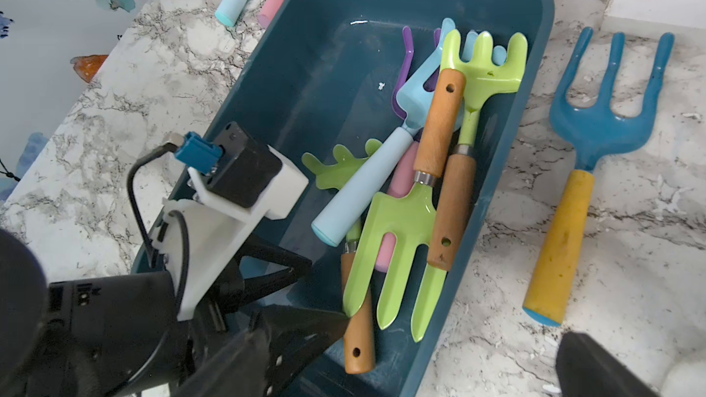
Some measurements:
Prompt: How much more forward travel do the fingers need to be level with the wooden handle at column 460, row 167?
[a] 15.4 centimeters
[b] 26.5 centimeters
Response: [a] 15.4 centimeters

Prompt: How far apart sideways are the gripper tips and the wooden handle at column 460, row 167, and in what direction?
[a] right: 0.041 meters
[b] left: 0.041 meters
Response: [a] right: 0.041 meters

